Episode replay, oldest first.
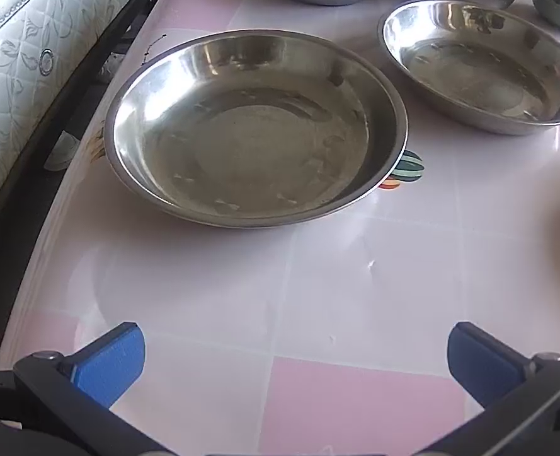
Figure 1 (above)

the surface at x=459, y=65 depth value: 391 mm
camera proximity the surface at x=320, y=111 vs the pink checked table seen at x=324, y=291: the pink checked table seen at x=324, y=291
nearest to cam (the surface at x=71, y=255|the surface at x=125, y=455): the surface at x=125, y=455
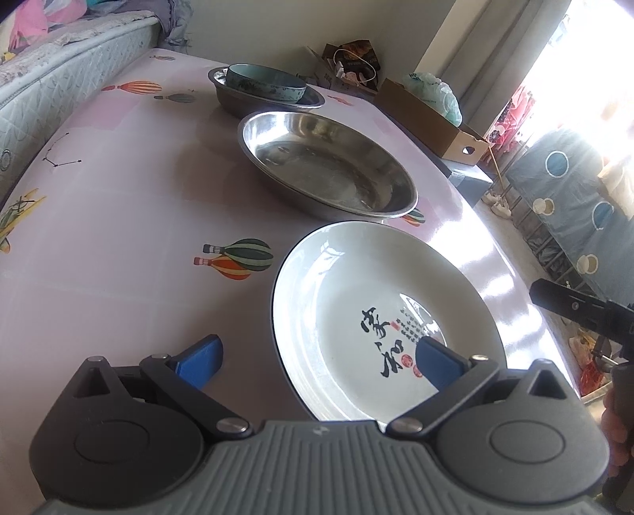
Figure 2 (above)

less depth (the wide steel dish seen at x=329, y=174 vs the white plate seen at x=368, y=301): the white plate
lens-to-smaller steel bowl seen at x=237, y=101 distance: 309 mm
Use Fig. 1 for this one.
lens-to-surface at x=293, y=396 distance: 222 mm
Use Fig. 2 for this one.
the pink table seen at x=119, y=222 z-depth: 178 mm
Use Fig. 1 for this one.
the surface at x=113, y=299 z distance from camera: 254 mm
